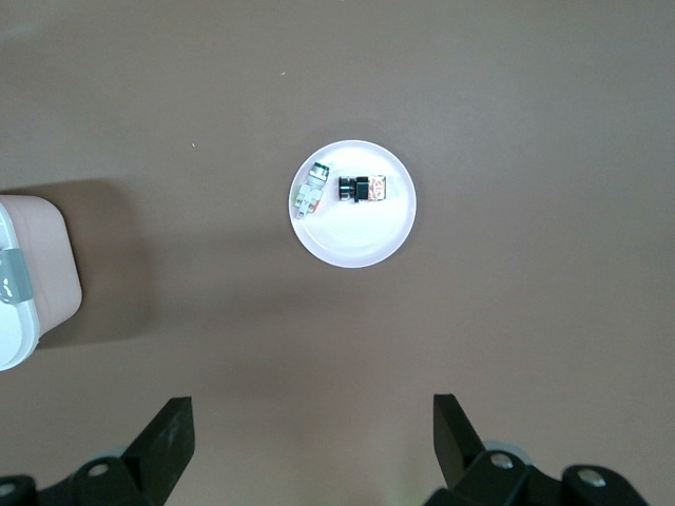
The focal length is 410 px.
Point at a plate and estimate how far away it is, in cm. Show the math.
Position in the image: (348, 234)
Endpoints: (352, 140), (352, 267)
Size in pixels = 267 - 140 = 127 px
Physical size ≈ 18.5 cm
Distance = focal length * physical size / size in pixels = 410 * 18.5 / 127 = 59.7 cm
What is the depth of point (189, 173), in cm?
60.9
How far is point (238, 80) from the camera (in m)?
0.584
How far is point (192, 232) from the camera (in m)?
0.625
